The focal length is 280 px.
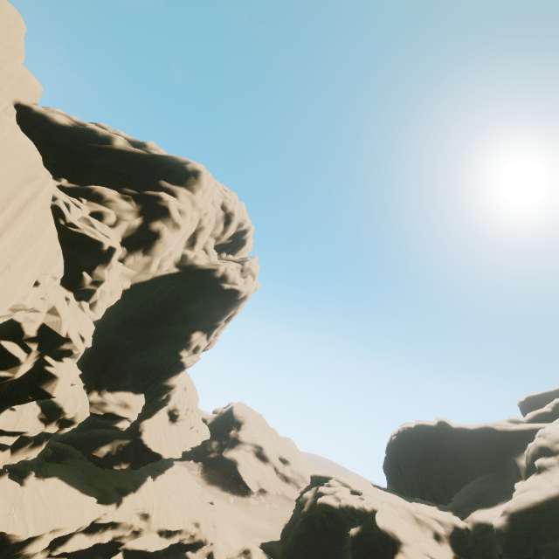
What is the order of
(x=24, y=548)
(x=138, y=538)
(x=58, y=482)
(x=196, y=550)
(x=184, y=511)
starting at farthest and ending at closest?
(x=196, y=550)
(x=184, y=511)
(x=138, y=538)
(x=58, y=482)
(x=24, y=548)

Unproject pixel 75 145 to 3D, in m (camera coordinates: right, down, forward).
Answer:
(-17.12, -11.26, 23.47)

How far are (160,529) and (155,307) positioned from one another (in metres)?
29.3

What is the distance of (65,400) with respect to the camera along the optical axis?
23156mm

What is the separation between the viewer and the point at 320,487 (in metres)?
37.1

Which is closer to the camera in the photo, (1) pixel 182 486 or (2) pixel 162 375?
(2) pixel 162 375

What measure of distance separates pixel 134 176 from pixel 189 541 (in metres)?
48.2

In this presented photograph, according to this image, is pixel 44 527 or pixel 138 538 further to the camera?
pixel 138 538

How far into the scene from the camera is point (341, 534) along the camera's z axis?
32188 millimetres

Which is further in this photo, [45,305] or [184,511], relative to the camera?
[184,511]

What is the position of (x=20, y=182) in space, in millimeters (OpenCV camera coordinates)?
(-9591, -3575, 10352)

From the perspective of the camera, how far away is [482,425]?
40.5 m

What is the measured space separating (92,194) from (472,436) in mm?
55897

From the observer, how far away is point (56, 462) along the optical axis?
125 feet

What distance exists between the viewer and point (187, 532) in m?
39.3

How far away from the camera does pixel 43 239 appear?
11.5 metres

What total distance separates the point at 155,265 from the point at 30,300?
46.0ft

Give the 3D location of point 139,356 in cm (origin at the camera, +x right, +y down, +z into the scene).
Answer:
(-1744, 962, 3478)

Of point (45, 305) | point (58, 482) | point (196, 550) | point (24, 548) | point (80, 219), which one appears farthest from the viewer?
point (196, 550)

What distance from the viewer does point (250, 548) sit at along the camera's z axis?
108ft

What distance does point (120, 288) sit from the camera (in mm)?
22938

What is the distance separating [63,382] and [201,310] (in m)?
20.0

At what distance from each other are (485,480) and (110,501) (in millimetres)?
45582
